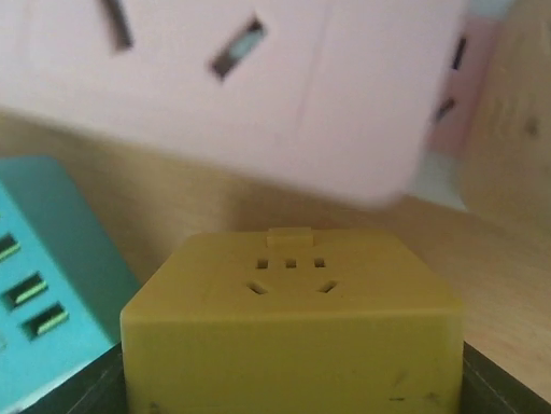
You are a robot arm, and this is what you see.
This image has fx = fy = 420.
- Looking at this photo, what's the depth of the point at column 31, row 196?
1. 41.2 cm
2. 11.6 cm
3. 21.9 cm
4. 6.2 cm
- 2.
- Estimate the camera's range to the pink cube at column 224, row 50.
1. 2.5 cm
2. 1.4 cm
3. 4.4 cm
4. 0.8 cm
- 3.
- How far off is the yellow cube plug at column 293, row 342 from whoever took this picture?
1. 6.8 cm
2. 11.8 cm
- 1.
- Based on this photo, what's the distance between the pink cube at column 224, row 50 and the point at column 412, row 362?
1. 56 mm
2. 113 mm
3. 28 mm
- 1.
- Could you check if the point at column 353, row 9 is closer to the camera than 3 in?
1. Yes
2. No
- 1.
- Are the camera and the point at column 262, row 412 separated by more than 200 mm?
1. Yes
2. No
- 2.
